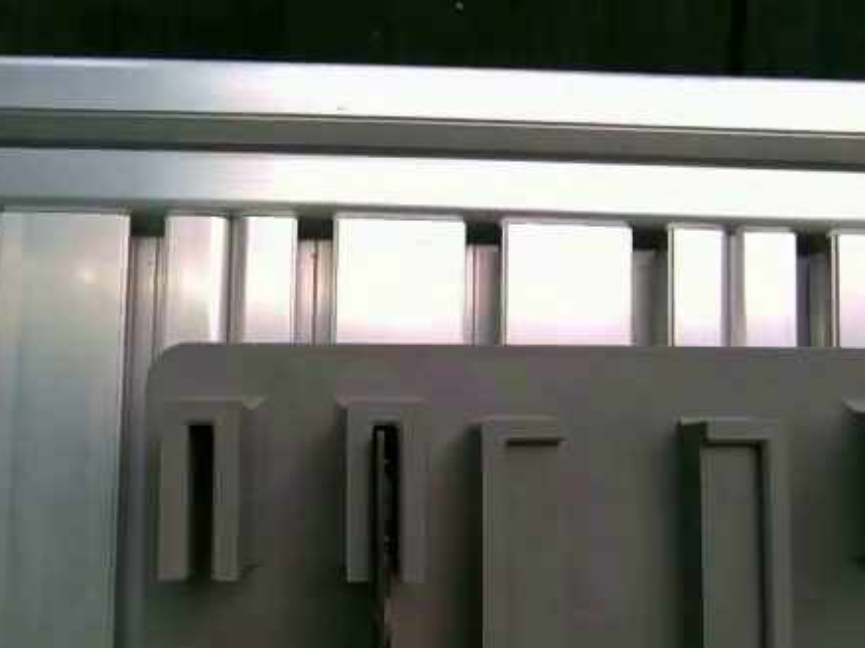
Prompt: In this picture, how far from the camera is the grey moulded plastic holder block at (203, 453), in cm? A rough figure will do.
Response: 16 cm

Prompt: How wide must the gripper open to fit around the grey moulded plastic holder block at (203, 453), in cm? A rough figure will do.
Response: 2 cm

